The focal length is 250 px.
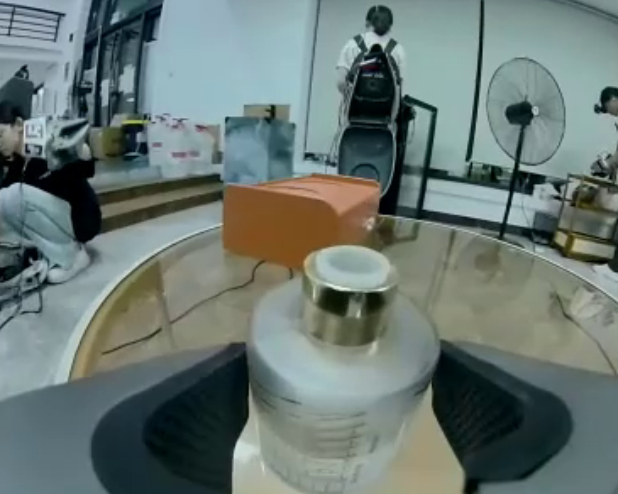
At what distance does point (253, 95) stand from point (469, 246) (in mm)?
2871

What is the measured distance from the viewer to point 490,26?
155.4cm

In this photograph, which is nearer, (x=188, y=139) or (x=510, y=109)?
(x=510, y=109)

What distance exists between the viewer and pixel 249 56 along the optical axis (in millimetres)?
2415

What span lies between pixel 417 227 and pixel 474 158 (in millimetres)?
2225

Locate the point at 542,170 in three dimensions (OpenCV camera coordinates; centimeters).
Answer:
(229.1, -71.1, 184.7)

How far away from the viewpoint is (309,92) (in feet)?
8.116

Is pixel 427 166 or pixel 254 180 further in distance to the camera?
pixel 254 180

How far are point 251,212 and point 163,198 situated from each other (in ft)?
6.840

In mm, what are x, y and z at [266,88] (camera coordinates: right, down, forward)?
(-497, -1706, 2476)

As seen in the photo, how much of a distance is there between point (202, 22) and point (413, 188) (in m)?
3.324

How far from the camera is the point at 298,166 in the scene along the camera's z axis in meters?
2.712

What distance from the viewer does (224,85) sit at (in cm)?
264.4

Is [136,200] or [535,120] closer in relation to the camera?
[535,120]

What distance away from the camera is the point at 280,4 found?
2079 millimetres

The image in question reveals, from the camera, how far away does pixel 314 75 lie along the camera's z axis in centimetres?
240.8

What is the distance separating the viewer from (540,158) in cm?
132.5
